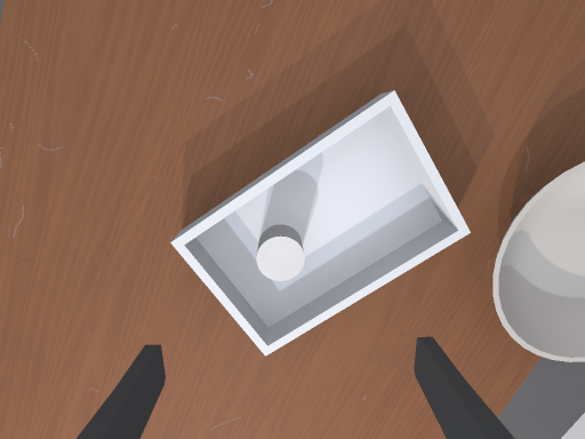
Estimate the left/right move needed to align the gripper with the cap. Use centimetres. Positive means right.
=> -0.4
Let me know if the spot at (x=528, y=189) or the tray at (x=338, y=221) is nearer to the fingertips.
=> tray
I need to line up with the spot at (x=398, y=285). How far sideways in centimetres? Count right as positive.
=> 6.4
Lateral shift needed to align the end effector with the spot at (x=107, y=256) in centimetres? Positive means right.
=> -9.7
